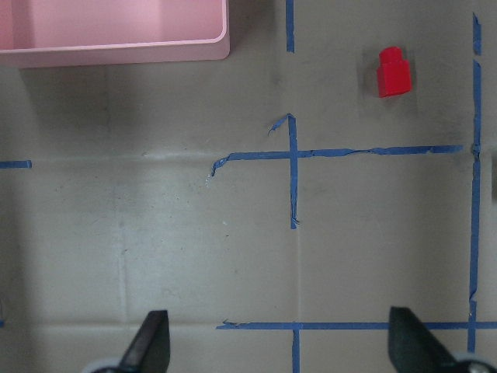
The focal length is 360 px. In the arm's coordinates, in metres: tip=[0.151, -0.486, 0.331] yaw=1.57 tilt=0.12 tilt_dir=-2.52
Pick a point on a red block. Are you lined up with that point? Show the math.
Red block: pixel (394, 70)
Spot straight below the gripper: (276, 224)
Error right in the picture ≈ 0.147 m
Error up in the picture ≈ 0.191 m
Picture right, in the arm's axes = (cos(yaw), sin(yaw)) = (cos(1.57), sin(1.57)) = (0.001, 1.000)
Picture up, in the arm's axes = (-sin(yaw), cos(yaw)) = (-1.000, 0.001)
Move = error right × picture right + error up × picture up = 0.147 × (0.001, 1.000) + 0.191 × (-1.000, 0.001) = (-0.191, 0.147) m
Target = tip + move = (0.151, -0.486) + (-0.191, 0.147) = (-0.040, -0.339) m
Distance to move = √((-0.191)² + 0.147²) = 0.241 m
Lined up (within 0.02 m)? 0.241 ≥ 0.02, so no
